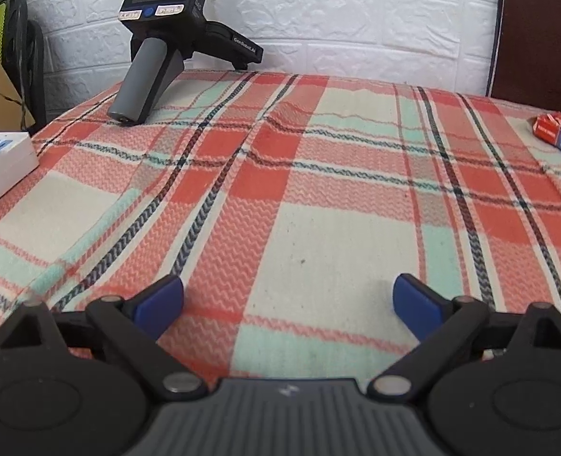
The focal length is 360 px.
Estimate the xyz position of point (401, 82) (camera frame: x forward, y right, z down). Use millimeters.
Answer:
(409, 155, -183)

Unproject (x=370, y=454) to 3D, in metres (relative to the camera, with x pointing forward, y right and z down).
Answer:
(0.046, 0.013, 0.035)

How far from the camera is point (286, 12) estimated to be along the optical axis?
1.261 feet

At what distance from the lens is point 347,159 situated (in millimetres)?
240

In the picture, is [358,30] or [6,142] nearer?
[6,142]

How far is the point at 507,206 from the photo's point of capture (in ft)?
0.653

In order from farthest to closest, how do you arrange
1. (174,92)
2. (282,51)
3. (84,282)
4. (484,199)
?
(282,51)
(174,92)
(484,199)
(84,282)

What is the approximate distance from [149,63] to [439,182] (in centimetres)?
27.8

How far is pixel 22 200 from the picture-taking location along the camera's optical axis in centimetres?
21.5

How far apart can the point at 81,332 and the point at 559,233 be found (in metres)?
0.249

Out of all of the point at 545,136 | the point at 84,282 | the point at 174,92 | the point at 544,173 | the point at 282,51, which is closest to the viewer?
the point at 84,282

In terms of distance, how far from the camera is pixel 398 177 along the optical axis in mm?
224

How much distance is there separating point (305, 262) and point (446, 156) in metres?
0.155

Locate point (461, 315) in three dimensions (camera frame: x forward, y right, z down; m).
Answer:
(0.086, 0.049, 0.025)

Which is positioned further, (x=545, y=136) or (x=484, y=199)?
(x=545, y=136)

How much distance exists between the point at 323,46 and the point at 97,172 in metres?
0.311

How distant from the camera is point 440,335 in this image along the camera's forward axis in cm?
7.8

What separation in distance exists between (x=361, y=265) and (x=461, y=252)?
0.185 feet

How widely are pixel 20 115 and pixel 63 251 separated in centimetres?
33.7

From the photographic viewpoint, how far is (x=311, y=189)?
0.213m

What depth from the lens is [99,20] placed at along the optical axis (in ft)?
1.405

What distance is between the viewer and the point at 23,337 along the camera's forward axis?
0.073m
